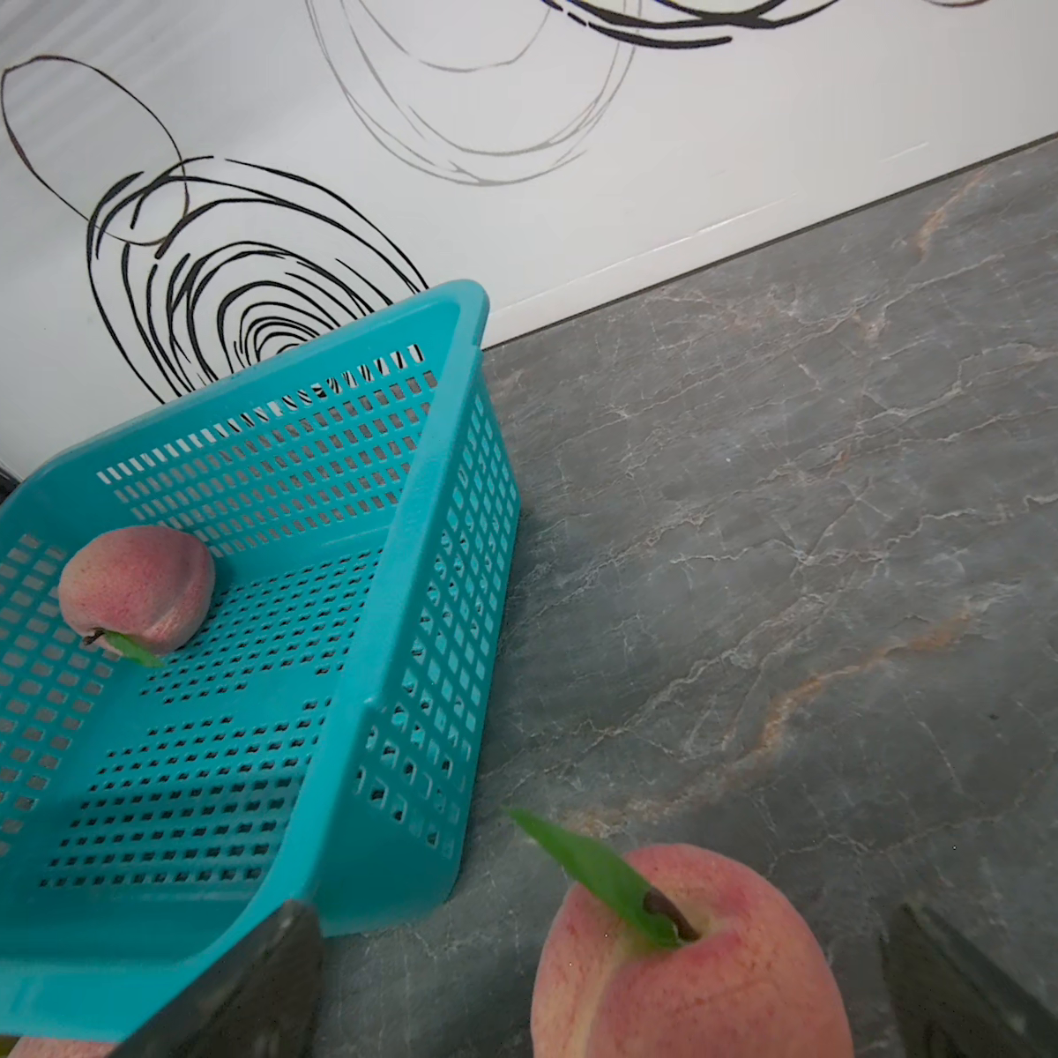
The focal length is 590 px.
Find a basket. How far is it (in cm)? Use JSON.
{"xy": [48, 817], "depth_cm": 33.2}
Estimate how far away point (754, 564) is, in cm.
25.1
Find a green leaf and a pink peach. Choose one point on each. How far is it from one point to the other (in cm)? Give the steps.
Green leaf: at (613, 883), depth: about 13.5 cm
Pink peach: at (741, 994), depth: about 11.9 cm
Gap across the image: about 2.9 cm
Depth gap = 13.5 - 11.9 = 1.6 cm
Distance = sqrt(gap across the image^2 + depth gap^2) = sqrt(2.9^2 + 1.6^2) = 3.3 cm
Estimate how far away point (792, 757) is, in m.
0.20
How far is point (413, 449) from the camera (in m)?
0.33
